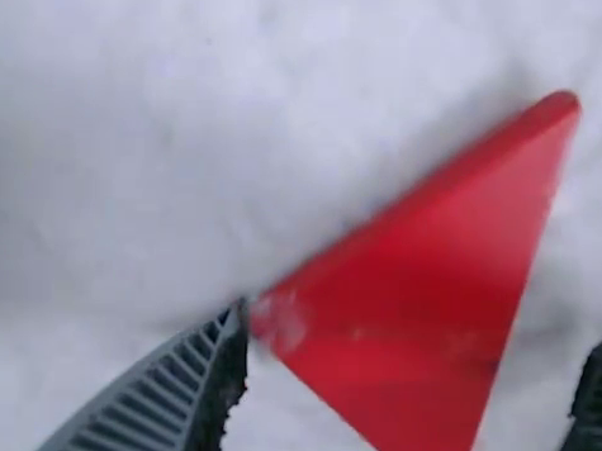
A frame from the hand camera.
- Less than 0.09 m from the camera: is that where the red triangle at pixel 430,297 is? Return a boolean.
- false
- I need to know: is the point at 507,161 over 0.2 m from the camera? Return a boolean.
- false
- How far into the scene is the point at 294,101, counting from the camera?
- The point at 294,101 sits about 0.097 m away.
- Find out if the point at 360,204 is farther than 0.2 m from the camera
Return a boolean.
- false
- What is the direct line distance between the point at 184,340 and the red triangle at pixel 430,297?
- Roughly 0.047 m.
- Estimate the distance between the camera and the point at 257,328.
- The camera is 0.114 m from the point at 257,328.
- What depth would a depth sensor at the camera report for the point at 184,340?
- The depth is 0.109 m.
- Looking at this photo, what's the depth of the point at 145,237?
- 0.107 m or so.
